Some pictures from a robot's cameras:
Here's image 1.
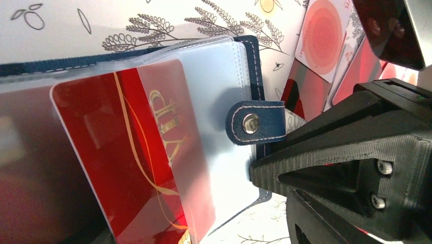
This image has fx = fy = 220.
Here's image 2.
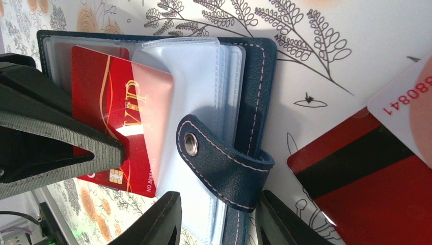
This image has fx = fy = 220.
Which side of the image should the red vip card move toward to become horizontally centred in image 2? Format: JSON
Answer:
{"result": "right"}
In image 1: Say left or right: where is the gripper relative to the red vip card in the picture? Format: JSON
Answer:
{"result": "right"}
